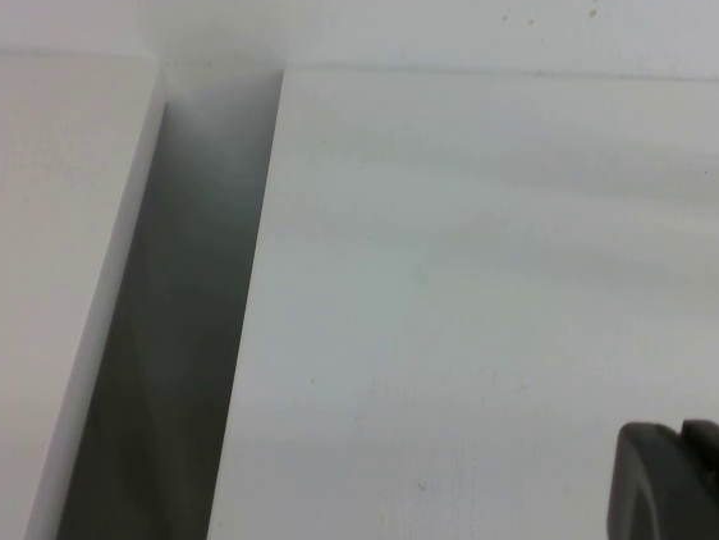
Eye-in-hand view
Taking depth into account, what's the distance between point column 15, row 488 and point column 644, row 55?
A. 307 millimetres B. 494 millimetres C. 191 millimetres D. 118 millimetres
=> B.
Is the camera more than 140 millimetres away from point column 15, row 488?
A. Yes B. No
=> A.
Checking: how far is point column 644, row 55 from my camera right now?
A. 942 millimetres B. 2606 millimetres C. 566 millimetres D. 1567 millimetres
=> C.
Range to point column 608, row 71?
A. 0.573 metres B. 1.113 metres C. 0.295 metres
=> A.
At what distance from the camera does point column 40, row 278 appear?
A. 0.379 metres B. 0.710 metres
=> A.
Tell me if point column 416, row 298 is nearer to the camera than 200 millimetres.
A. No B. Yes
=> A.
